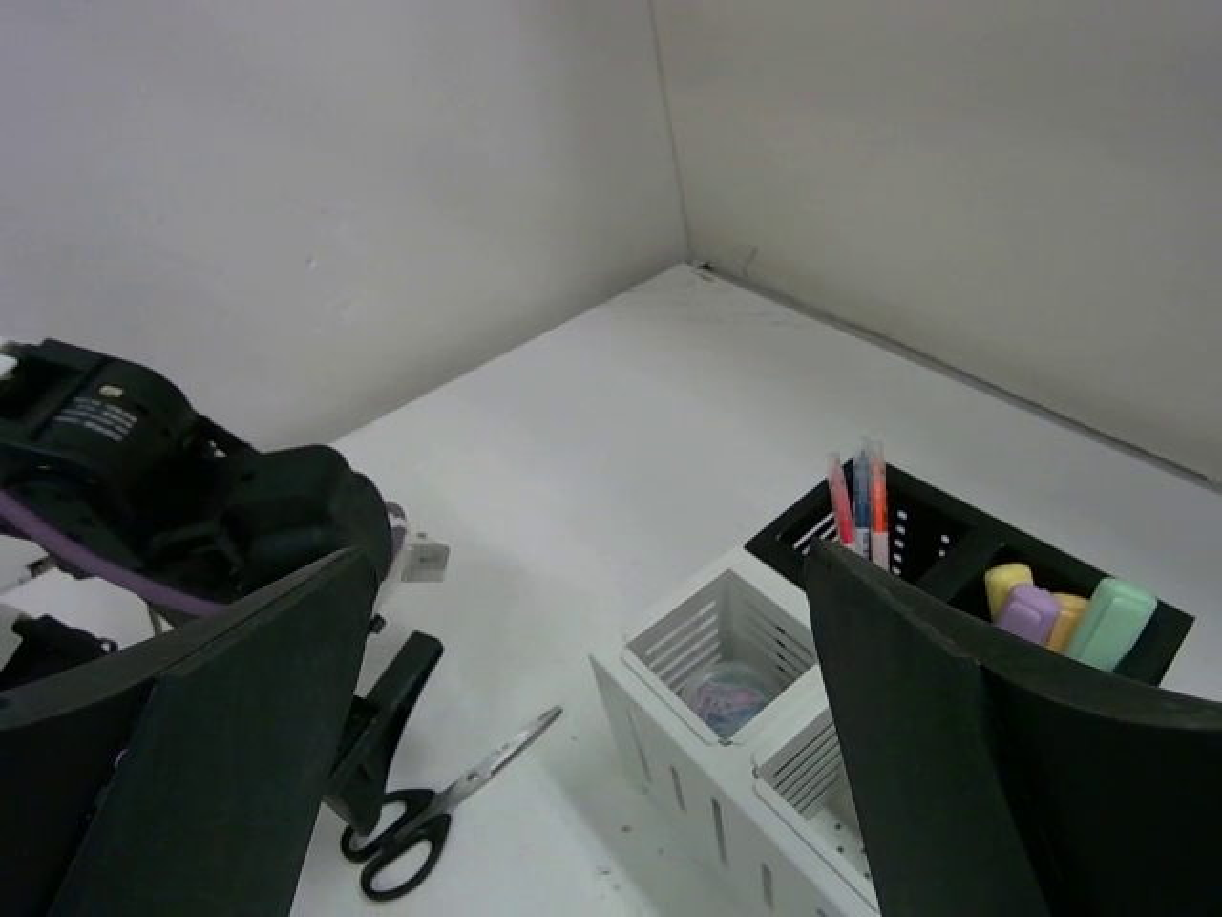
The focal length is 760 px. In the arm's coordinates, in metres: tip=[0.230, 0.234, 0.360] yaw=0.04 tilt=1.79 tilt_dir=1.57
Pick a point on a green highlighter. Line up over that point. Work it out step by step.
Green highlighter: pixel (1121, 606)
Going straight down, the gripper lands: below the picture
Offset right in the picture ≈ 0.205 m
Offset up in the picture ≈ 0.118 m
Picture right, in the arm's axes = (cos(yaw), sin(yaw)) = (cos(0.04), sin(0.04)) = (0.999, 0.040)
Picture up, in the arm's axes = (-sin(yaw), cos(yaw)) = (-0.040, 0.999)
Move = offset right * picture right + offset up * picture up = 0.205 * (0.999, 0.040) + 0.118 * (-0.040, 0.999) = (0.200, 0.126) m
Target = tip + move = (0.230, 0.234) + (0.200, 0.126) = (0.430, 0.360) m
Distance to move = sqrt(0.200^2 + 0.126^2) = 0.236 m
Lined up before the move (within 0.02 m)? 0.236 >= 0.02, so no
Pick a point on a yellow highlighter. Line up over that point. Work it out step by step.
Yellow highlighter: pixel (1003, 577)
Going straight down, the gripper lands: below the picture
Offset right in the picture ≈ 0.174 m
Offset up in the picture ≈ 0.161 m
Picture right, in the arm's axes = (cos(yaw), sin(yaw)) = (cos(0.04), sin(0.04)) = (0.999, 0.040)
Picture up, in the arm's axes = (-sin(yaw), cos(yaw)) = (-0.040, 0.999)
Move = offset right * picture right + offset up * picture up = 0.174 * (0.999, 0.040) + 0.161 * (-0.040, 0.999) = (0.167, 0.168) m
Target = tip + move = (0.230, 0.234) + (0.167, 0.168) = (0.397, 0.402) m
Distance to move = sqrt(0.167^2 + 0.168^2) = 0.237 m
Lined up before the move (within 0.02 m)? 0.237 >= 0.02, so no
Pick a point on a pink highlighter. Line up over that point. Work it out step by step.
Pink highlighter: pixel (1028, 616)
Going straight down, the gripper lands: below the picture
Offset right in the picture ≈ 0.173 m
Offset up in the picture ≈ 0.133 m
Picture right, in the arm's axes = (cos(yaw), sin(yaw)) = (cos(0.04), sin(0.04)) = (0.999, 0.040)
Picture up, in the arm's axes = (-sin(yaw), cos(yaw)) = (-0.040, 0.999)
Move = offset right * picture right + offset up * picture up = 0.173 * (0.999, 0.040) + 0.133 * (-0.040, 0.999) = (0.168, 0.140) m
Target = tip + move = (0.230, 0.234) + (0.168, 0.140) = (0.398, 0.374) m
Distance to move = sqrt(0.168^2 + 0.140^2) = 0.219 m
Lined up before the move (within 0.02 m)? 0.219 >= 0.02, so no
